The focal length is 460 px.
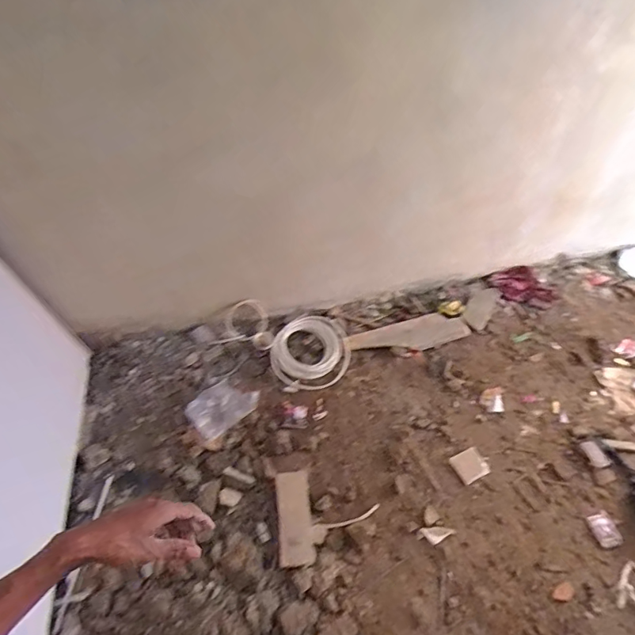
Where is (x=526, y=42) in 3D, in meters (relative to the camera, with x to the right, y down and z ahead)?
(0.647, -0.853, 1.427)

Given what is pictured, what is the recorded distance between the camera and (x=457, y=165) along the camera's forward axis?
1.775 m

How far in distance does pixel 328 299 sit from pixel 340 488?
0.844 m

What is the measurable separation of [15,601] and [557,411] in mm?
1765

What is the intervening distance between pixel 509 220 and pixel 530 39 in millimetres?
717

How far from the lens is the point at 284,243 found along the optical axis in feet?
6.028

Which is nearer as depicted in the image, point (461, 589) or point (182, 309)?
point (461, 589)

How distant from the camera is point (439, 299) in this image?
81.28 inches

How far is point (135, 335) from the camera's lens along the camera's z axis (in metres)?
1.860

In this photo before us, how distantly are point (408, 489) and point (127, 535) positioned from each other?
1.212 m

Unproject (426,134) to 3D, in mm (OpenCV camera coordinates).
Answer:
(388, -651, 1640)

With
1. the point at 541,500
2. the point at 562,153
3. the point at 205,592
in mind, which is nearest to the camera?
the point at 205,592

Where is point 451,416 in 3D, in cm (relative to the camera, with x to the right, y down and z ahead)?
(50.6, 37.1, 173.3)

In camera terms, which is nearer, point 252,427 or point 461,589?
point 461,589

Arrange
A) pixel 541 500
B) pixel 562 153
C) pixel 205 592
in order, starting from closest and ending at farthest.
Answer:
pixel 205 592 → pixel 541 500 → pixel 562 153

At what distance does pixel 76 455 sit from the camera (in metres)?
1.575

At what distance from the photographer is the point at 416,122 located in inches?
62.21

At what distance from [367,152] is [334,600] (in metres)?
1.437

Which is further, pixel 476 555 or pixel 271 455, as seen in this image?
pixel 271 455

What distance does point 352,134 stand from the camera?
1.529m

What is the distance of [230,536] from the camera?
1434mm

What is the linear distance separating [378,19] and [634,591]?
1.742 metres

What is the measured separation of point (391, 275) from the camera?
6.863 ft
